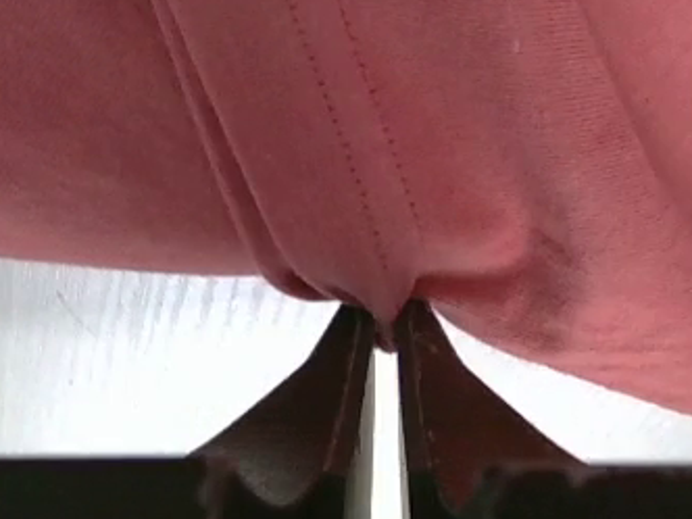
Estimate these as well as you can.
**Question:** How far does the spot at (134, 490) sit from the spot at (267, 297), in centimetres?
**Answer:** Roughly 12.2 cm.

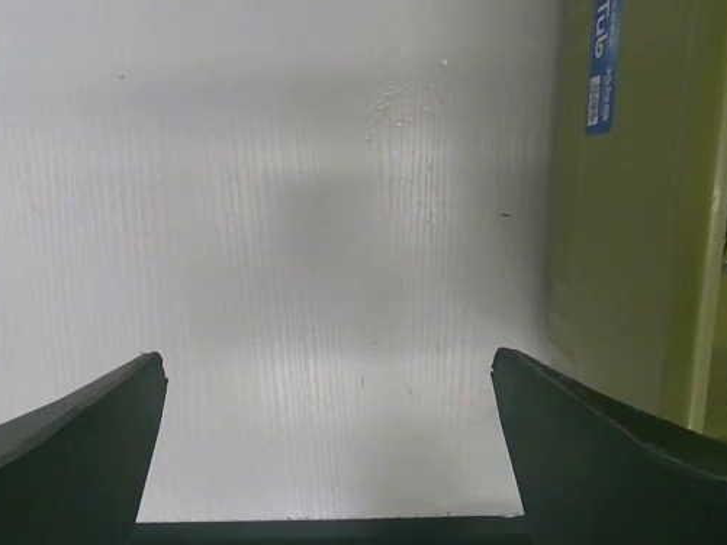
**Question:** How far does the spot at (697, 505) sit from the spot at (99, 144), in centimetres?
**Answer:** Roughly 30.4 cm.

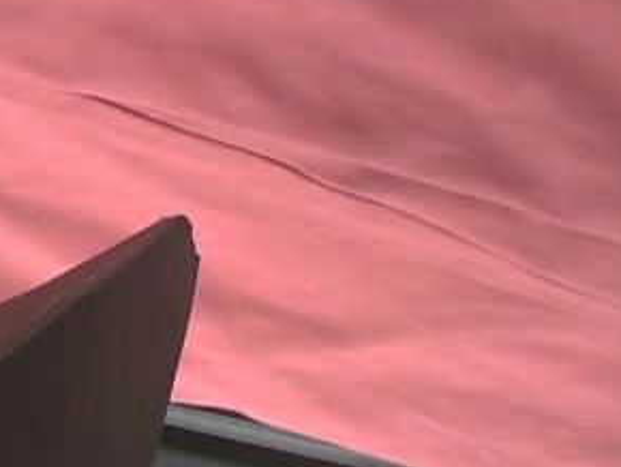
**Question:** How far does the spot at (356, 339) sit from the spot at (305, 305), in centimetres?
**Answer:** Roughly 2.0 cm.

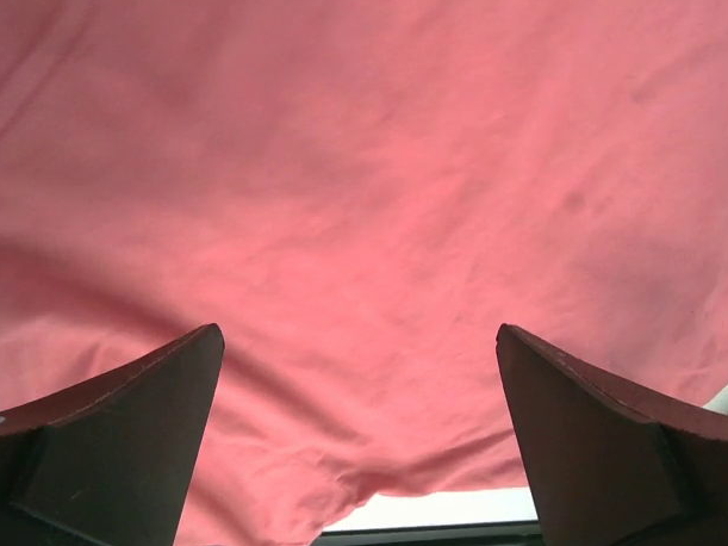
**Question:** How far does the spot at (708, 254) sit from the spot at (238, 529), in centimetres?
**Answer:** Roughly 37.9 cm.

